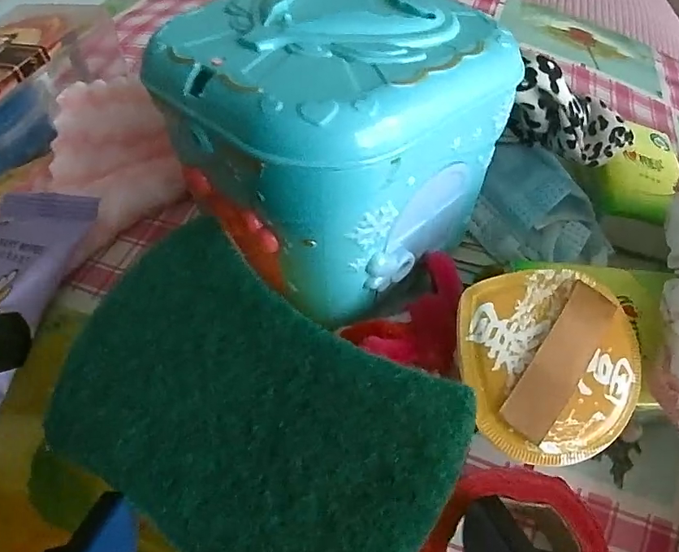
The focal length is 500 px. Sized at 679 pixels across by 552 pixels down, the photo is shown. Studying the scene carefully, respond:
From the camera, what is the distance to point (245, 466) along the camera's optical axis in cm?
9.4

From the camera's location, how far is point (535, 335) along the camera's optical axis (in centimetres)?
11.2

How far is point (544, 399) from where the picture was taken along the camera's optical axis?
0.105 m

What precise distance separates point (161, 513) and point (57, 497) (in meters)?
0.060

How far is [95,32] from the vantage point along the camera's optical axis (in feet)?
0.613

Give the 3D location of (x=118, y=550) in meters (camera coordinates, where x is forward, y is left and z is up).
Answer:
(0.087, 0.047, -0.057)

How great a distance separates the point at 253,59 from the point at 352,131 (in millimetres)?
30

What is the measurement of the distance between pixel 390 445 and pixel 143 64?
10.7 cm

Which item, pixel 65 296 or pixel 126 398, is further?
pixel 65 296

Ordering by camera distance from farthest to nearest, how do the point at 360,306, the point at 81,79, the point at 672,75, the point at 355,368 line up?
1. the point at 672,75
2. the point at 81,79
3. the point at 360,306
4. the point at 355,368

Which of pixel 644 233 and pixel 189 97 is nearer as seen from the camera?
pixel 189 97

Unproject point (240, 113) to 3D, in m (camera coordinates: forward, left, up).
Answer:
(0.092, 0.018, 0.032)

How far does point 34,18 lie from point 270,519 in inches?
10.03

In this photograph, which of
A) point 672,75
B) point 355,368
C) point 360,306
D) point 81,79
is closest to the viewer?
point 355,368

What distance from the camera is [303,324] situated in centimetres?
10.9

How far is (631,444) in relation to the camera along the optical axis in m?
0.134

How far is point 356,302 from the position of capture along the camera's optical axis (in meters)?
0.135

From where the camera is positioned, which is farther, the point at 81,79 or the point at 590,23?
the point at 590,23

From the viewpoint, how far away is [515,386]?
0.108 metres

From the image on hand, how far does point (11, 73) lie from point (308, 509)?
0.201 metres

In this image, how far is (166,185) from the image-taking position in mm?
185

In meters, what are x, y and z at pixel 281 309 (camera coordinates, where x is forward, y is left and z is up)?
(0.112, 0.013, -0.007)

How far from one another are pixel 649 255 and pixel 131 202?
20.4 centimetres
